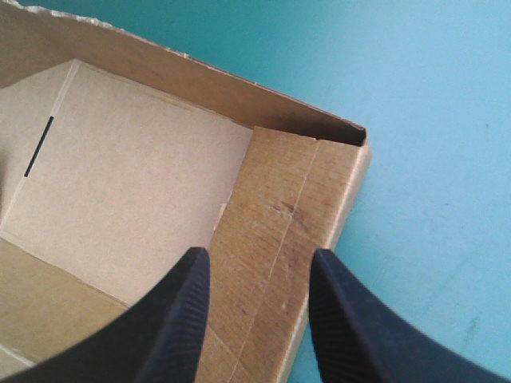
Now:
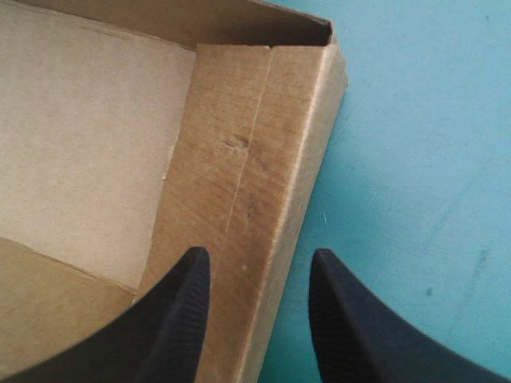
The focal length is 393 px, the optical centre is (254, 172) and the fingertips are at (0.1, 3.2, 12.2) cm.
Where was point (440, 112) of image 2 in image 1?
[443, 198]
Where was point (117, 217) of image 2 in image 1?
[160, 258]
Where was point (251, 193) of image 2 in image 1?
[293, 248]
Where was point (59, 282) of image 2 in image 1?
[104, 310]
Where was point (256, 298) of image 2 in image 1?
[292, 331]
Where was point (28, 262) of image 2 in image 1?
[78, 290]
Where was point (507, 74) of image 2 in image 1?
[500, 173]
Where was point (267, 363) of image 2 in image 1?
out of view
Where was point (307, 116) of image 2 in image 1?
[343, 196]
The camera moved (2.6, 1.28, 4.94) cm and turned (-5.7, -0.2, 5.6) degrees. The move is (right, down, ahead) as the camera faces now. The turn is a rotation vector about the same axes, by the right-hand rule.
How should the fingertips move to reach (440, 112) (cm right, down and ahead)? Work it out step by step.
Match in image 1: (443, 198)
Lens distortion: small
Corrected for the turn = (443, 198) rotated by (5.7, 0.2, -5.6) degrees = (445, 140)
Shift in y = 140 - 112 = 28 px
Pixels from centre = 140 - 172 = -32 px
Depth = (focal length * move down - pixels from centre * move ahead) / shift = (393 * 1.28 - (-32) * 4.94) / 28 = (503.04 - (-158.08)) / 28 = 661.12 / 28 = 23.6 cm
Right of the camera: about 11.0 cm
Down from the camera: about -3.6 cm
Offset = (right, down, depth) - fingertips = (11.0, -3.6, 23.6) - (0.1, 3.2, 12.2) = (10.9, -6.8, 11.4) cm
Between the fingers? no
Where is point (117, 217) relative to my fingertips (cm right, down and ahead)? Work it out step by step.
Match in image 1: (160, 258)
Lens distortion: small
Corrected for the turn = (160, 258) rotated by (5.7, 0.2, -5.6) degrees = (170, 226)
Shift in x = 170 - 117 = 53 px
Pixels from centre = 170 - 254 = -84 px
Depth = (focal length * move right - pixels from centre * move ahead) / shift = (393 * 2.6 - (-84) * 4.94) / 53 = (1021.8 - (-414.96)) / 53 = 1436.76 / 53 = 27.1 cm
Right of the camera = (x - centre x) * depth / focal length = (117 - 254) * 27.1 / 393 = -9.4 cm
Down from the camera = (y - centre y) * depth / focal length = (217 - 172) * 27.1 / 393 = 3.1 cm
Offset = (right, down, depth) - fingertips = (-9.4, 3.1, 27.1) - (0.1, 3.2, 12.2) = (-9.5, -0.1, 14.9) cm
Between the fingers? no
